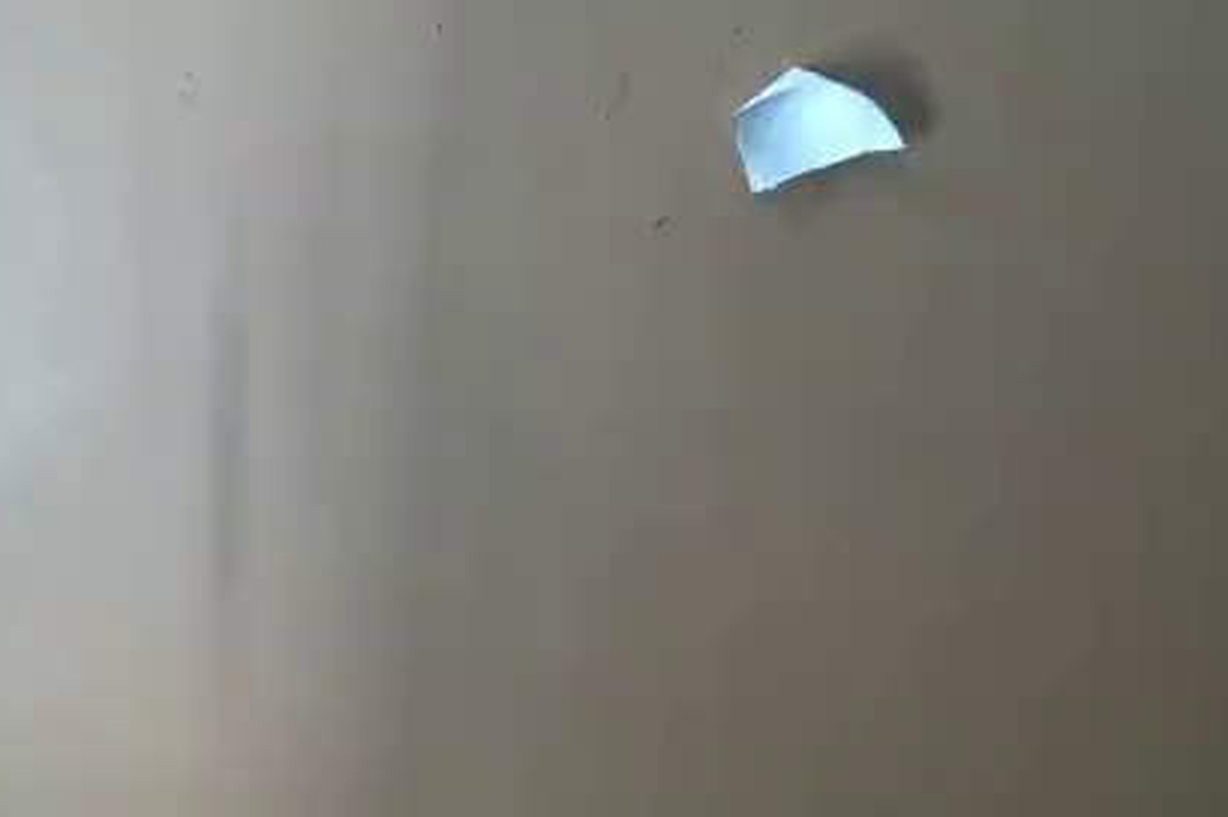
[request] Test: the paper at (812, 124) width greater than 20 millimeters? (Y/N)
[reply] Y
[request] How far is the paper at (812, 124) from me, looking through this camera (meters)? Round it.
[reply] About 0.51 meters from the camera.
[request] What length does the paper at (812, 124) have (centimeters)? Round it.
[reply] It measures roughly 6 centimeters.
